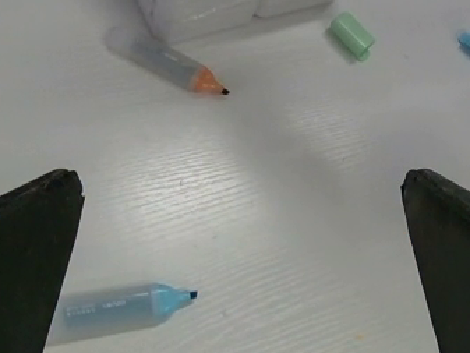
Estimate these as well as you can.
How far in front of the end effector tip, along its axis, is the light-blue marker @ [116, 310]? approx. 4.5 centimetres
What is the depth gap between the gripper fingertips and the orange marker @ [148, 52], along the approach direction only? approx. 23.1 centimetres
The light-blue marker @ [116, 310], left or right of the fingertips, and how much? left: 8.9 centimetres
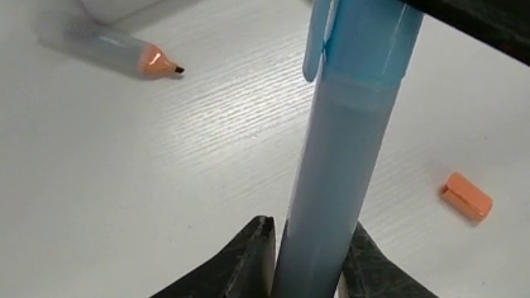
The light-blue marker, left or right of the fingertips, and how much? right: 1.3 centimetres
